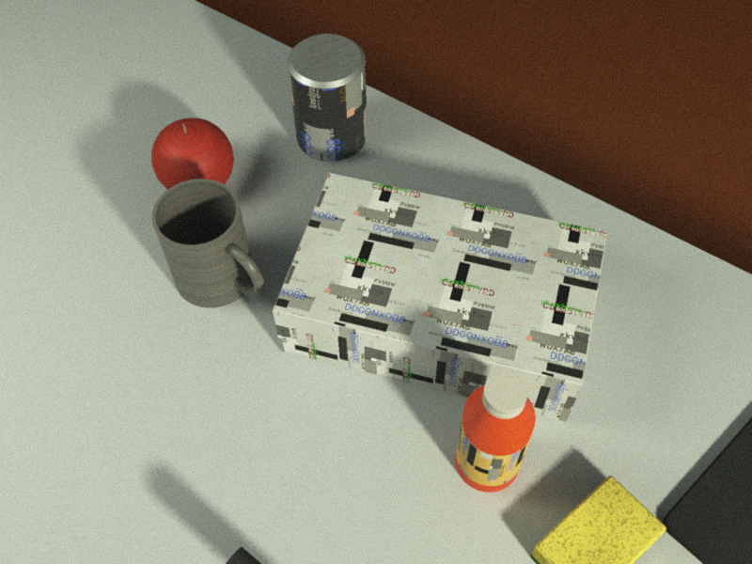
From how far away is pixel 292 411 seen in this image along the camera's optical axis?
72.7 centimetres

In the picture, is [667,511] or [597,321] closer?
[667,511]

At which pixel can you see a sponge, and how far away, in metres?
(602, 530), 0.640 metres

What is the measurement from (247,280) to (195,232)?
0.225ft

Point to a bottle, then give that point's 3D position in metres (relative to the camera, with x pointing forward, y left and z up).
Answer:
[494, 432], at (0.605, -0.084, -0.107)

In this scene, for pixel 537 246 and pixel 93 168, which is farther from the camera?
pixel 93 168

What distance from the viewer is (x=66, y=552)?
26.09 inches

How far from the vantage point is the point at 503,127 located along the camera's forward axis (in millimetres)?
2053

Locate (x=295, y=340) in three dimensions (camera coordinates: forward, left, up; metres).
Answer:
(0.734, 0.069, -0.050)

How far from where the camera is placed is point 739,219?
1.895m

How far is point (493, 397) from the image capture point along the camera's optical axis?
59.0 centimetres

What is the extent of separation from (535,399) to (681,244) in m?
0.240

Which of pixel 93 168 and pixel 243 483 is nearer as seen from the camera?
pixel 243 483

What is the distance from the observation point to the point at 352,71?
79.6 centimetres

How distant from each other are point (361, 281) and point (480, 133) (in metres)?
1.401

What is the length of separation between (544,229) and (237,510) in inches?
13.73

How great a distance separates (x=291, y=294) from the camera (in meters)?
0.708

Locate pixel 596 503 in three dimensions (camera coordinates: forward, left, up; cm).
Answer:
(65.1, -16.8, -16.9)

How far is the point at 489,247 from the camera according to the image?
0.733 meters
